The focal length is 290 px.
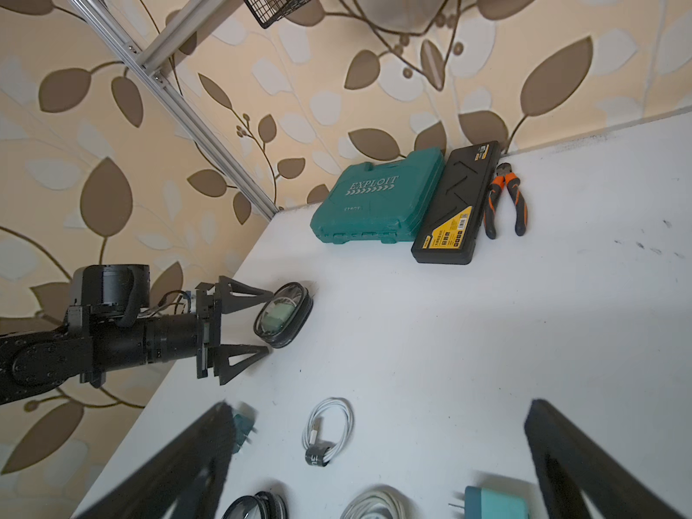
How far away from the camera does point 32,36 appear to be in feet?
1.932

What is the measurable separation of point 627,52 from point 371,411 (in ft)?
1.825

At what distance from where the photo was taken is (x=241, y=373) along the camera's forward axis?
522mm

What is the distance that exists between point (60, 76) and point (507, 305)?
0.879 m

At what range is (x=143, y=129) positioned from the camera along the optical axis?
710 mm

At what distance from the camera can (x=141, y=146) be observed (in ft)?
2.311

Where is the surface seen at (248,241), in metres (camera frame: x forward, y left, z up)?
(0.898, 0.284, 0.051)

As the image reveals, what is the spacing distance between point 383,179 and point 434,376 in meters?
0.355

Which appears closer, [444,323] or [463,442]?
[463,442]

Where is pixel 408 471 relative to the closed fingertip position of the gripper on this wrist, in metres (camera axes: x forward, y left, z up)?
(0.191, -0.053, -0.147)

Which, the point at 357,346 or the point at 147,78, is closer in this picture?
the point at 357,346

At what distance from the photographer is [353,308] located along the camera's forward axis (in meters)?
0.470

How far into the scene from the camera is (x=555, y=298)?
303 mm

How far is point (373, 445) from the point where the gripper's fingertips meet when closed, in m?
0.268

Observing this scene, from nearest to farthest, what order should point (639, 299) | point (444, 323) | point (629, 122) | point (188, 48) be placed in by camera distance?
point (639, 299) < point (444, 323) < point (629, 122) < point (188, 48)

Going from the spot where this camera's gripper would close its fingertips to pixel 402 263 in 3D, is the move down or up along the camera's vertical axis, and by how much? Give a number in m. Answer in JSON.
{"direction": "up", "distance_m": 0.043}

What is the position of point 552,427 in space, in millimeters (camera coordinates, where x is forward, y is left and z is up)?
(78, -59, -45)

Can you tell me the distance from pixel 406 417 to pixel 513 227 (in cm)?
27.7

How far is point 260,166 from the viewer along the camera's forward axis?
0.794m

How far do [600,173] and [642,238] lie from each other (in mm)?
121

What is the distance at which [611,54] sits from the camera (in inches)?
14.21

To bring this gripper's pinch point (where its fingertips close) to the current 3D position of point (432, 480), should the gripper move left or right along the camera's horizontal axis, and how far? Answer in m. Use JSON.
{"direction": "right", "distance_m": 0.073}

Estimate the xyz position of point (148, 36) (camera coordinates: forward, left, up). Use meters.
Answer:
(0.641, 0.407, 0.433)

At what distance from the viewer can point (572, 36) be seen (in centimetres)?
36.6

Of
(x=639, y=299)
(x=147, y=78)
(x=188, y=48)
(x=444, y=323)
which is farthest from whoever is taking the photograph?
(x=147, y=78)

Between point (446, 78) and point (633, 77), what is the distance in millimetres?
261
